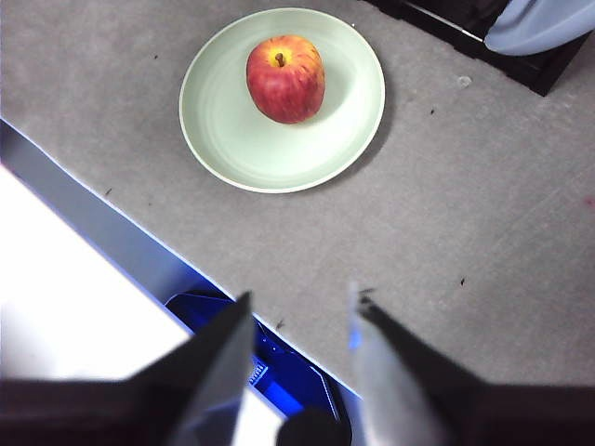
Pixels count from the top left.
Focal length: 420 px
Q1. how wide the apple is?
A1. about 6.8cm

